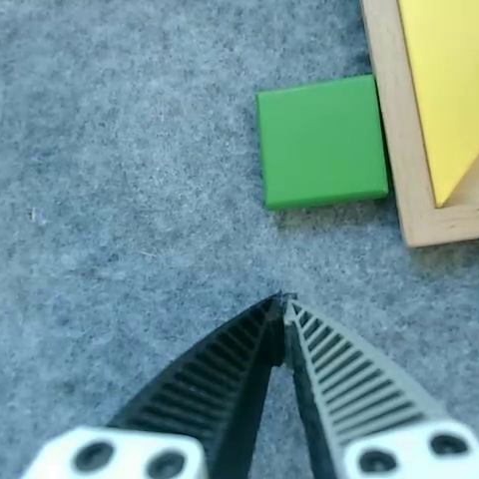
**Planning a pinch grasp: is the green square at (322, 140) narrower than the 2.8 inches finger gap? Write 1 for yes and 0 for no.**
1

